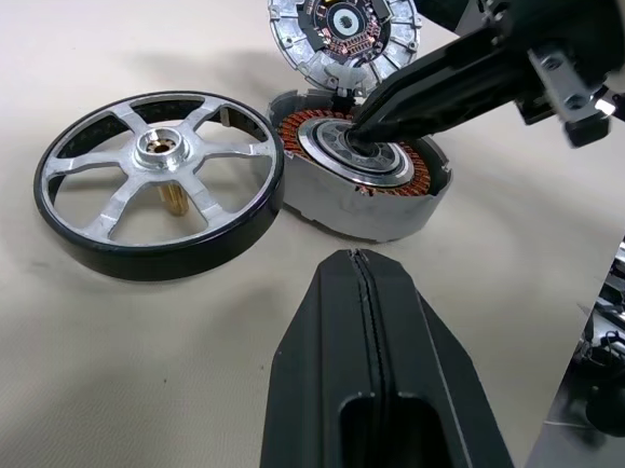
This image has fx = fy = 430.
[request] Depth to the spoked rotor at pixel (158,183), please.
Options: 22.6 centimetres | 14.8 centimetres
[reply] 14.8 centimetres
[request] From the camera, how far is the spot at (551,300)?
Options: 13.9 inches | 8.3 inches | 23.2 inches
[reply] 8.3 inches
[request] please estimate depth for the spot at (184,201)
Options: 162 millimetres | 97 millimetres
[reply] 162 millimetres
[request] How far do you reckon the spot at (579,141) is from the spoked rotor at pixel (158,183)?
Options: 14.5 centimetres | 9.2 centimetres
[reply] 14.5 centimetres
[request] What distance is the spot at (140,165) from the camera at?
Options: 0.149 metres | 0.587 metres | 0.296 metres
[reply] 0.149 metres
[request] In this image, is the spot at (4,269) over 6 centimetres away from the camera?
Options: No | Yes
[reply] Yes
